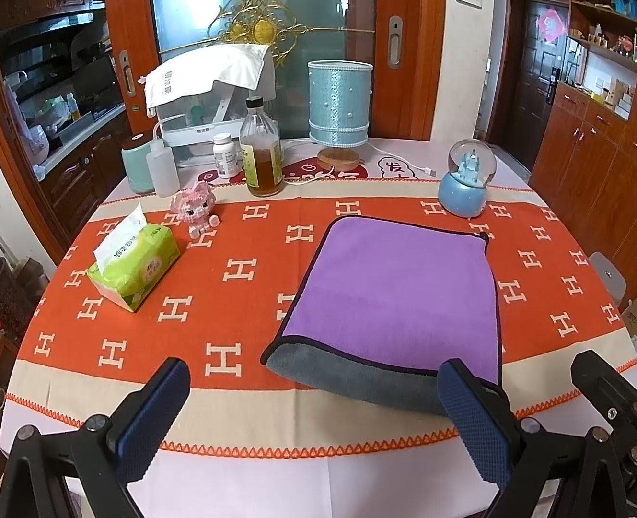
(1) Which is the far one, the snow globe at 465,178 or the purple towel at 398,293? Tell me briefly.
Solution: I'd go with the snow globe.
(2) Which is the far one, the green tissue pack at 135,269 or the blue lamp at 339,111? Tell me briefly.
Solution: I'd go with the blue lamp.
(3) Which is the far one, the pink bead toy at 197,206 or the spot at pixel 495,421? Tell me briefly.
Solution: I'd go with the pink bead toy at 197,206.
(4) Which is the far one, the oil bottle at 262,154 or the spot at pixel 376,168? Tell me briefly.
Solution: I'd go with the spot at pixel 376,168.
